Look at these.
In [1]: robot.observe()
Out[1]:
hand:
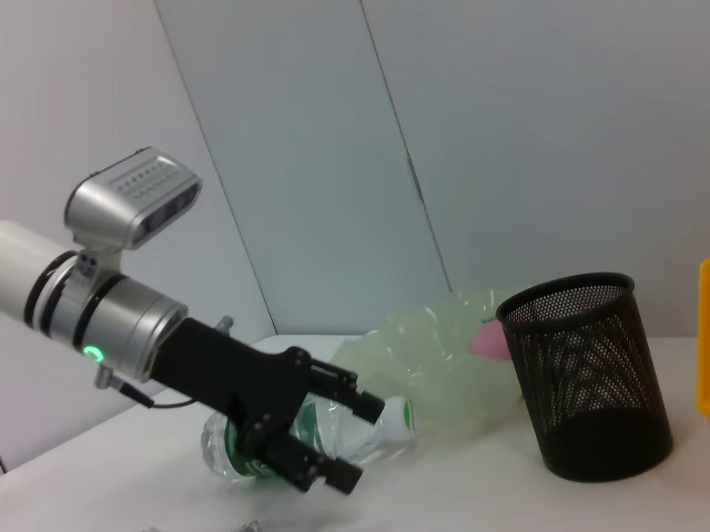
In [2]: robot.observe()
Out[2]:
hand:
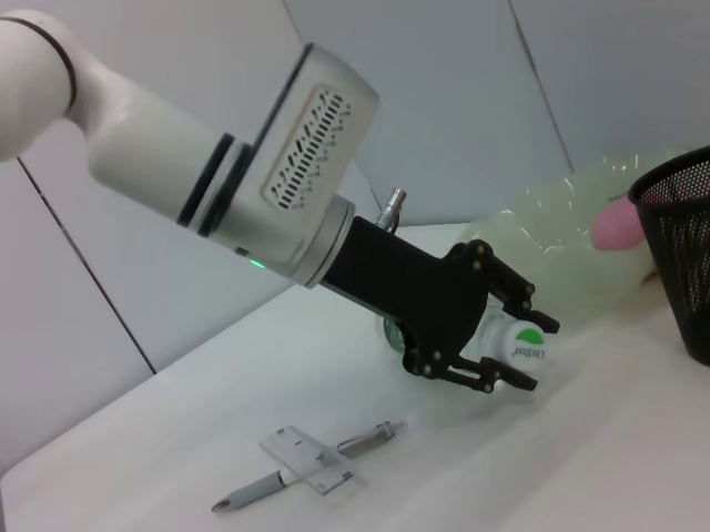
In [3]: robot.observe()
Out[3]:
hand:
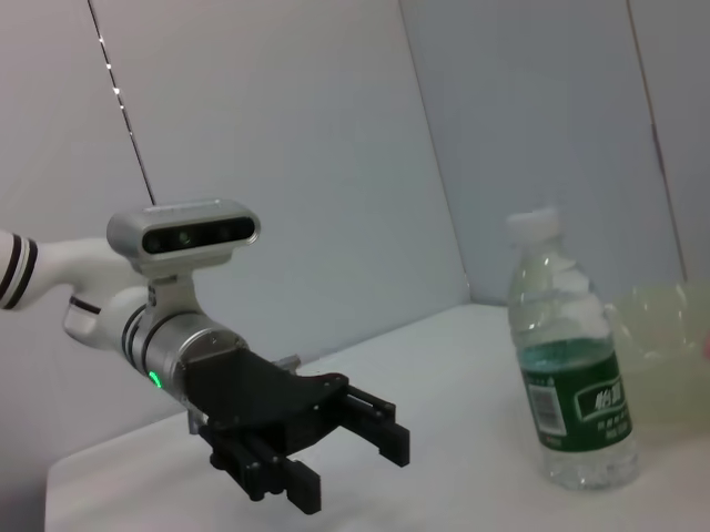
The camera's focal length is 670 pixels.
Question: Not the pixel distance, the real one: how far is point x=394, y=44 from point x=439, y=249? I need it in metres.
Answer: 0.300 m

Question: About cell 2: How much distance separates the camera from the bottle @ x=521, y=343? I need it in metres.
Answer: 0.419 m

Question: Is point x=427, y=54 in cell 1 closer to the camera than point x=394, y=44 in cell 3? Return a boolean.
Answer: True

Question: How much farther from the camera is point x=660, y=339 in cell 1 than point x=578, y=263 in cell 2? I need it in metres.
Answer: 0.087 m

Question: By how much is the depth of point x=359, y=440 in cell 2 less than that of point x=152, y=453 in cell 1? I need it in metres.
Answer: 0.227 m

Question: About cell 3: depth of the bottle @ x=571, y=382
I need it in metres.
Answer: 0.404 m

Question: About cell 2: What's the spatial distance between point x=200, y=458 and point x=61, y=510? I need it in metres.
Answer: 0.144 m

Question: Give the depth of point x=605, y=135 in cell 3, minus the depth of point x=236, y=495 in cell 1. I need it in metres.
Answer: 0.142 m

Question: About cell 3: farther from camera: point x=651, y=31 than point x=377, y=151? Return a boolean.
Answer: False

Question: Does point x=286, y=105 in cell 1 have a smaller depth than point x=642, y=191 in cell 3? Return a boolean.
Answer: False

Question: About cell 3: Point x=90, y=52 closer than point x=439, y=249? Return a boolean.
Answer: True

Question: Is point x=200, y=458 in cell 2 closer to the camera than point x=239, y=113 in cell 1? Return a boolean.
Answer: True

